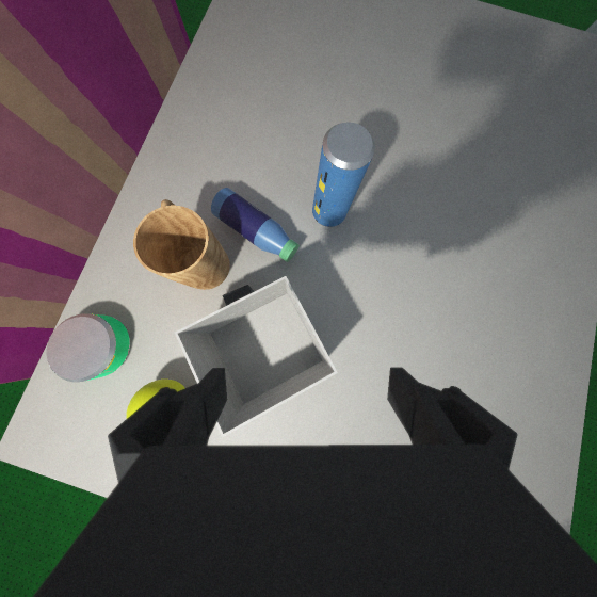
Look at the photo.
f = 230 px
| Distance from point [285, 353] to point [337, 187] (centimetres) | 22.1 |
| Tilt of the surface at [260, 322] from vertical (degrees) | 90 |
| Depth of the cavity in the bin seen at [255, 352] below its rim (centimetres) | 9.4 |
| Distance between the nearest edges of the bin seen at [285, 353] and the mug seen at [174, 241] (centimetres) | 5.1 |
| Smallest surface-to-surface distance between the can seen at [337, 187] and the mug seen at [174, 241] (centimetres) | 14.0 |
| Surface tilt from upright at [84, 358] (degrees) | 90 |
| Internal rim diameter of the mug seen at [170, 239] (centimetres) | 7.3 |
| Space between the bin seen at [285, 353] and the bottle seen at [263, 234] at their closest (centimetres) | 3.9 |
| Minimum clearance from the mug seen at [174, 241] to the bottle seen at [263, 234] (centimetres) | 2.8 |
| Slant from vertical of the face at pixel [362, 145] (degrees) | 90 |
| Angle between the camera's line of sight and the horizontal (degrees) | 82 |
